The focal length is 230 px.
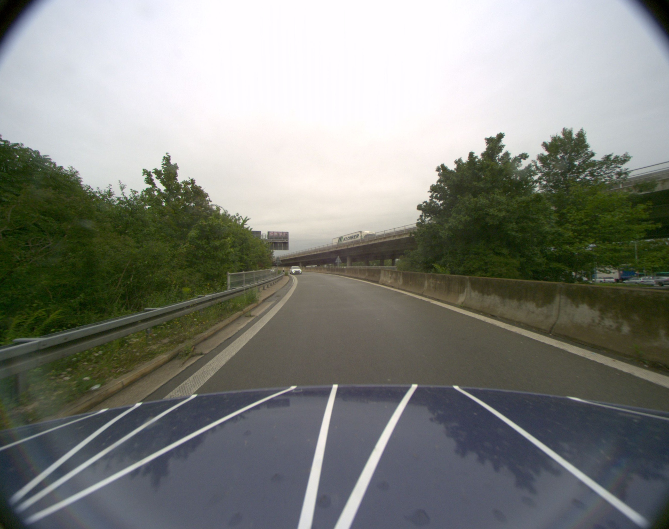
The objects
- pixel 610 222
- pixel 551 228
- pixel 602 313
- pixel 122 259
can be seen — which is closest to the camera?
pixel 602 313

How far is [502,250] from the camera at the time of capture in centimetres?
970

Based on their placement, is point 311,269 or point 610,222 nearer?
point 610,222

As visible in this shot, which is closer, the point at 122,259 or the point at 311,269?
the point at 122,259

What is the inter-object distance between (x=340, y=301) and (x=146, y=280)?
713cm

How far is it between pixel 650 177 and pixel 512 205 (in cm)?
1593

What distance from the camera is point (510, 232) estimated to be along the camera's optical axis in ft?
28.9

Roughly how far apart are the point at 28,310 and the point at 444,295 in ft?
36.3

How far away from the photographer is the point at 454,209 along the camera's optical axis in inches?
450

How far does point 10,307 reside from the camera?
13.7 feet

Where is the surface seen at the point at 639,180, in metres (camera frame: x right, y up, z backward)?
(21.30, 6.09, -16.49)

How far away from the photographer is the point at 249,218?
94.5ft

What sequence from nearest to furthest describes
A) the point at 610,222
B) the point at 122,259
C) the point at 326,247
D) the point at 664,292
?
1. the point at 122,259
2. the point at 610,222
3. the point at 664,292
4. the point at 326,247

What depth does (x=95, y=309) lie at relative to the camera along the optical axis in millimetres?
5977

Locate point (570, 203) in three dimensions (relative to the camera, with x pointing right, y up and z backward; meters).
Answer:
(11.35, 3.05, -11.34)

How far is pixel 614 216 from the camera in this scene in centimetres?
1022

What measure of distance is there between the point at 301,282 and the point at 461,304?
16.5m

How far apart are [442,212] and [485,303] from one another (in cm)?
786

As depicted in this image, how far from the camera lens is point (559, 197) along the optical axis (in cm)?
1192

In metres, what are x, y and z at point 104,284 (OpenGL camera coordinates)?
(-6.28, -0.48, -6.39)

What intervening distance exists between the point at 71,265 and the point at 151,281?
5.98 ft

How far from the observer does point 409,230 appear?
35865 mm

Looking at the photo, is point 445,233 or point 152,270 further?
point 445,233
